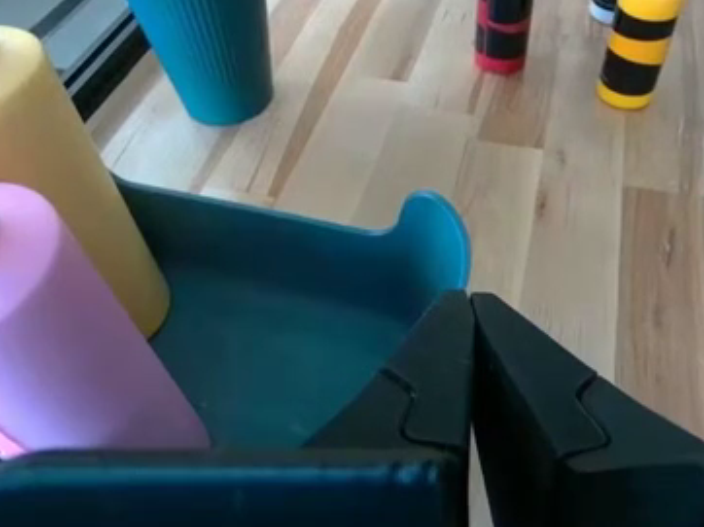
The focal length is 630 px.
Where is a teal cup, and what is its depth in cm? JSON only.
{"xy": [199, 0], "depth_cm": 30.7}
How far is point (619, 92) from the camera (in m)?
0.37
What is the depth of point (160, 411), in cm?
20.2
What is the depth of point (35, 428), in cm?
15.8
